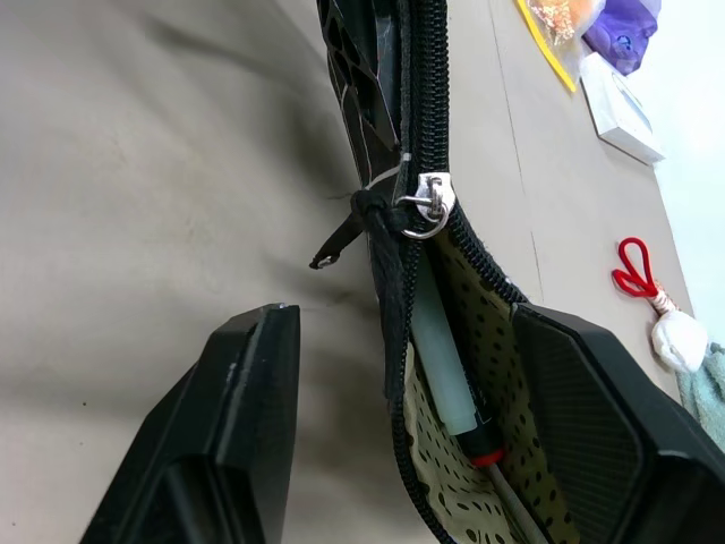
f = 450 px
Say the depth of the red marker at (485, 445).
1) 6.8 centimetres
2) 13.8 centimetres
2) 13.8 centimetres
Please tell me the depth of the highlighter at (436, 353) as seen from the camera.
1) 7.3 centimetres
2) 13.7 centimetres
2) 13.7 centimetres
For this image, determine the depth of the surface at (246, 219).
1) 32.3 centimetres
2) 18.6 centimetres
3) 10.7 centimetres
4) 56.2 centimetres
2) 18.6 centimetres
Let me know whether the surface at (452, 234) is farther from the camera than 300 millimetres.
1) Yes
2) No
2) No
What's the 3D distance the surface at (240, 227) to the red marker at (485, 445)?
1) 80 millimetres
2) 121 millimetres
2) 121 millimetres
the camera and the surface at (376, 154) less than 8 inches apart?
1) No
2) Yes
2) Yes
